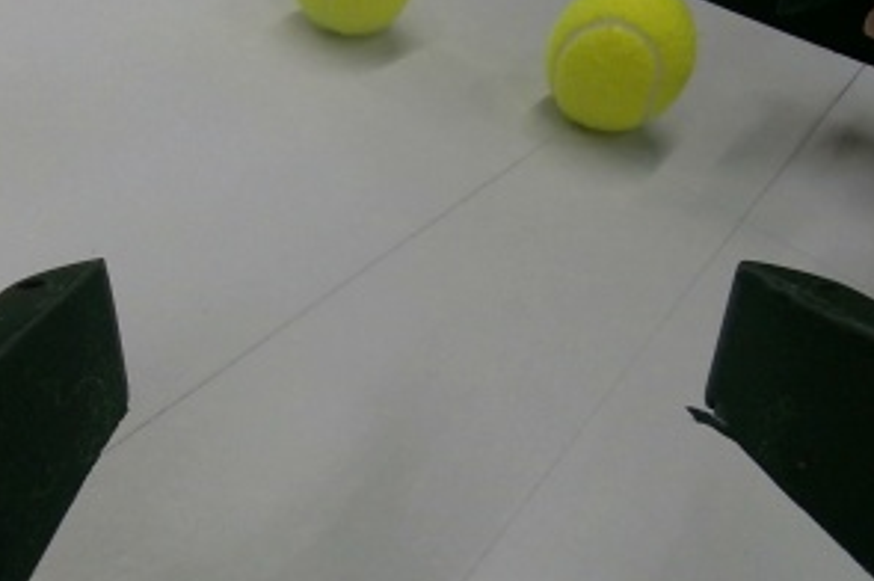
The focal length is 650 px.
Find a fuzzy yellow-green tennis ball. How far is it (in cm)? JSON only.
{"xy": [623, 37], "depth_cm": 27.3}
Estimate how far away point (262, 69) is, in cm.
31.1
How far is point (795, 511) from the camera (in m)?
0.193
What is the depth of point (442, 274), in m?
0.236
